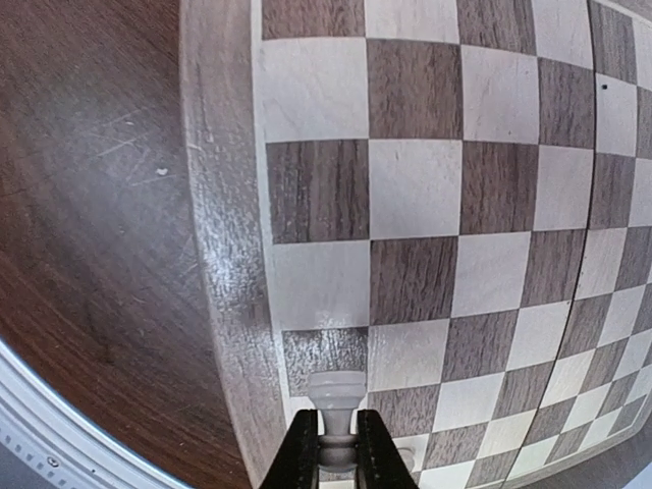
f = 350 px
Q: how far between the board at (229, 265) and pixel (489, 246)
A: 0.09 meters
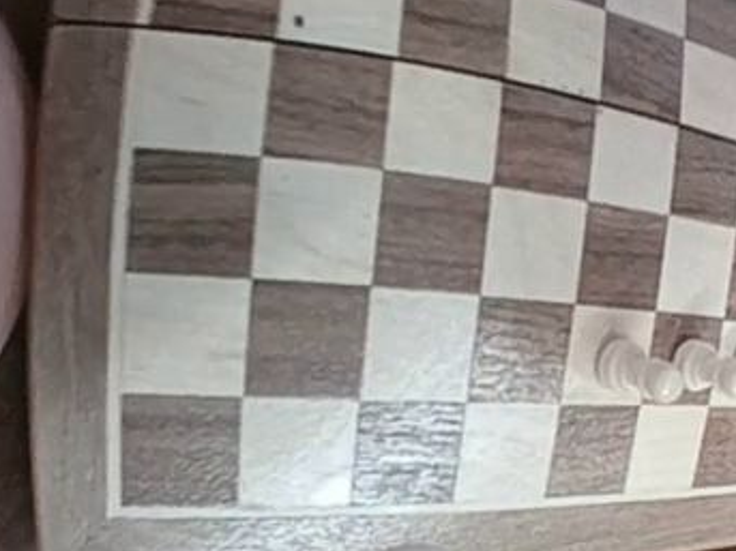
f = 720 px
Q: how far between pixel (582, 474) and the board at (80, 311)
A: 0.15 meters
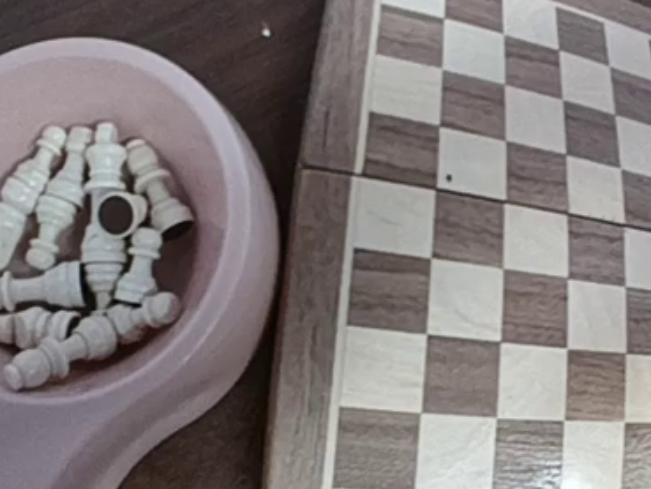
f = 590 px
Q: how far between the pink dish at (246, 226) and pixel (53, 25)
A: 0.16 meters
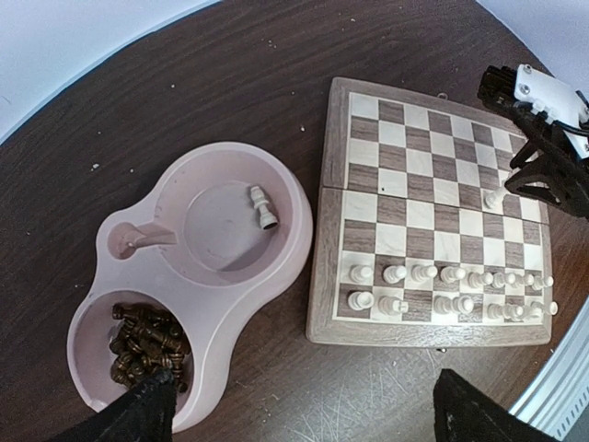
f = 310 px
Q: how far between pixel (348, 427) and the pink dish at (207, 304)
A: 0.18 meters
